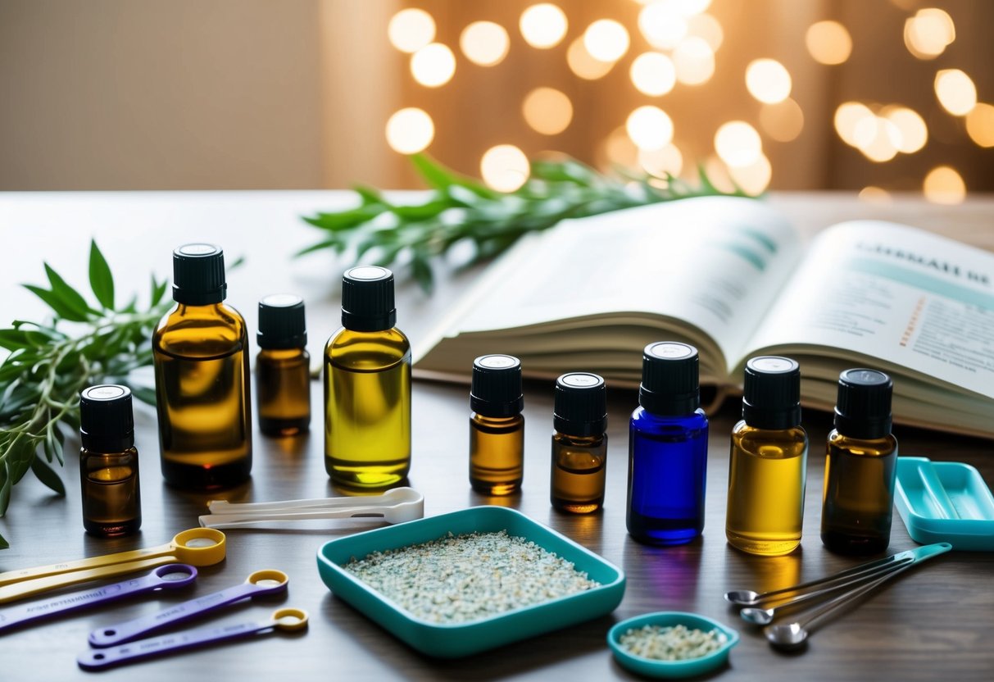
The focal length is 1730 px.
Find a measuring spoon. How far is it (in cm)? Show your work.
Location: (190, 640)
Edge pixels: (79, 662), (305, 616)
Size in pixels = sqrt((305 - 79)^2 + (662 - 616)^2) = 231 px
Actual size ≈ 8.6 cm
Distance from the camera = focal length * actual size / size in pixels = 1730 * 8.6 / 231 = 64.4 cm
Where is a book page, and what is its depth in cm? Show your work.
Location: (644, 269)
Edge pixels: (451, 316), (799, 251)
Size in pixels = sqrt((799 - 451)^2 + (316 - 251)^2) = 354 px
Actual size ≈ 19.2 cm
Distance from the camera = focal length * actual size / size in pixels = 1730 * 19.2 / 354 = 93.8 cm
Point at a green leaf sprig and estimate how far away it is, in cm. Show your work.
Location: (485, 210)
Edge pixels: (298, 253), (740, 190)
Size in pixels = sqrt((740 - 298)^2 + (253 - 190)^2) = 446 px
Actual size ≈ 28.8 cm
Distance from the camera = focal length * actual size / size in pixels = 1730 * 28.8 / 446 = 111.7 cm
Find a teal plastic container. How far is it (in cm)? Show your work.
Location: (475, 629)
Edge pixels: (320, 571), (621, 589)
Size in pixels = sqrt((621 - 320)^2 + (589 - 571)^2) = 302 px
Actual size ≈ 11.5 cm
Distance from the camera = focal length * actual size / size in pixels = 1730 * 11.5 / 302 = 65.9 cm
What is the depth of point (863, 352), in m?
0.811
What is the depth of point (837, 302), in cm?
86.8
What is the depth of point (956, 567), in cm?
70.9
